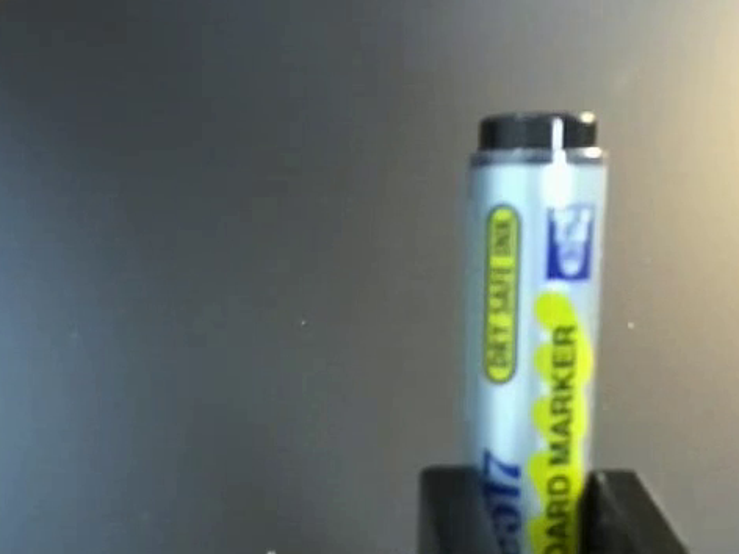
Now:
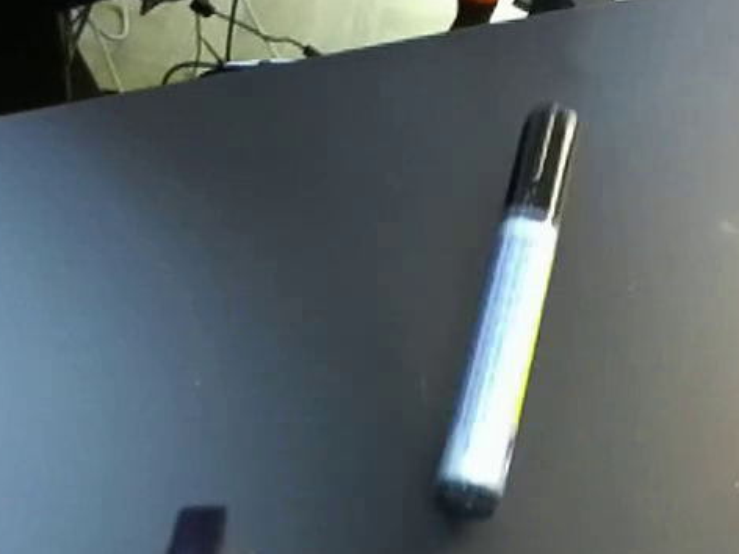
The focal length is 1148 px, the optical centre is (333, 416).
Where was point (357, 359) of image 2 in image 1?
[236, 301]
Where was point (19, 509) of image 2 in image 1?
out of view
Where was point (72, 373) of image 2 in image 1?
out of view
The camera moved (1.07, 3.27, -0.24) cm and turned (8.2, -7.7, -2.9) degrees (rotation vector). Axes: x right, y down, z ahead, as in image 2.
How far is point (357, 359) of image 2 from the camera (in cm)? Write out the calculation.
In image 1: (236, 301)
Lens distortion: small
Without the rotation = (236, 301) rotated by (-8.2, 7.7, 2.9) degrees = (393, 465)
Disparity in y = 465 − 359 = 106 px
Pixels from centre = 465 − 416 = 49 px
Depth = (focal length × move down − pixels from centre × move ahead) ÷ disparity = (1148 × 3.27 − 49 × (-0.24)) ÷ 106 = (3753.96 − (-11.76)) ÷ 106 = 3765.72 ÷ 106 = 35.5 cm
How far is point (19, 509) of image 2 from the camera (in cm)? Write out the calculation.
In image 1: out of view, so can't triangulate
Estimated depth ≈ 31.4 cm
